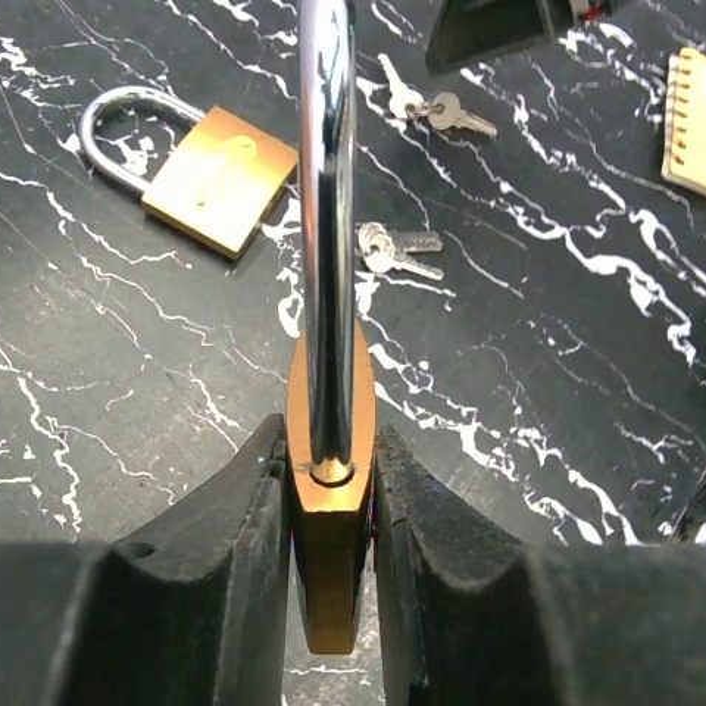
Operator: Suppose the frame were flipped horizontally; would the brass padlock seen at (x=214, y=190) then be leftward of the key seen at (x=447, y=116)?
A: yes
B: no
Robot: B: no
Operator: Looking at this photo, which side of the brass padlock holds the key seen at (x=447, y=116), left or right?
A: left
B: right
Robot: B: right
